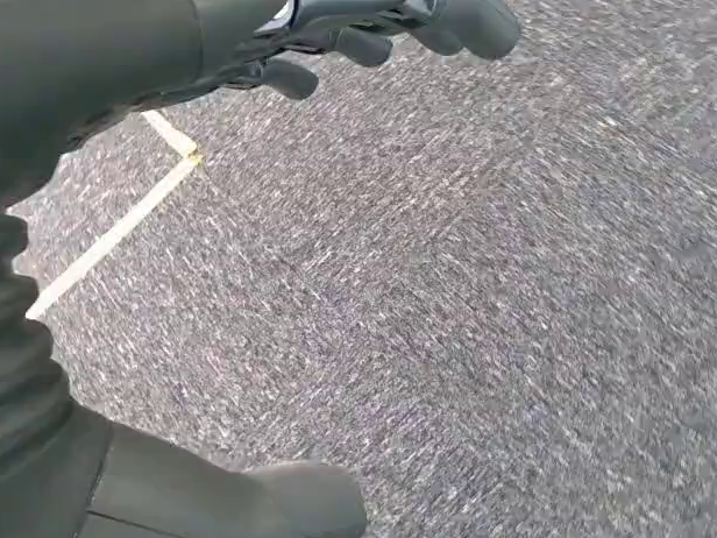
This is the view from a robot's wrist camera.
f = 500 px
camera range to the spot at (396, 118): 47.0 cm
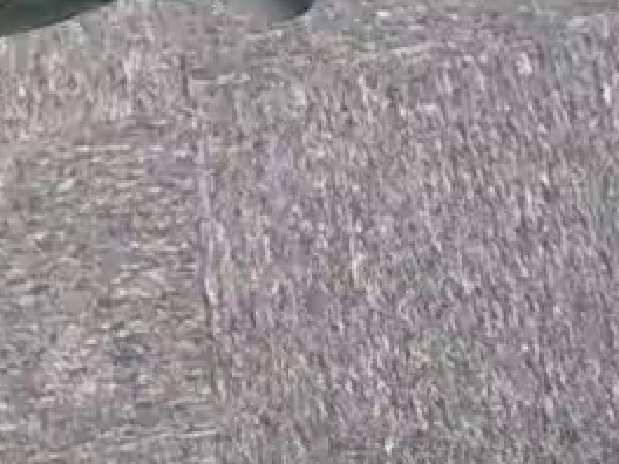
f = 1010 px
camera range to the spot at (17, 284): 58.6 cm
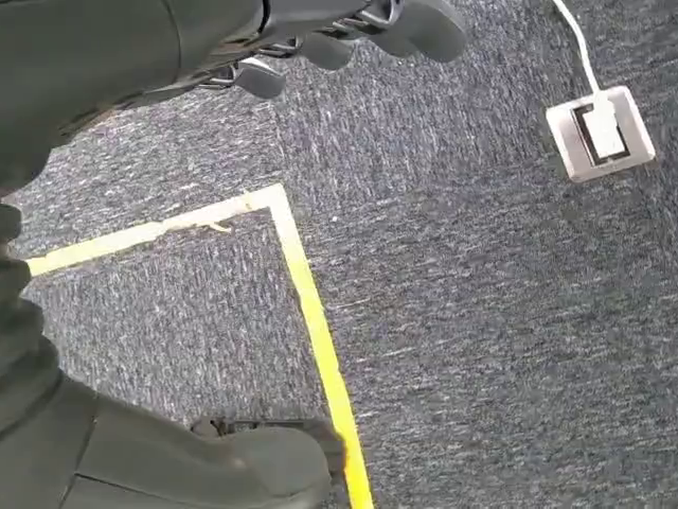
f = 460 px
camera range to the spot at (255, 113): 56.5 cm
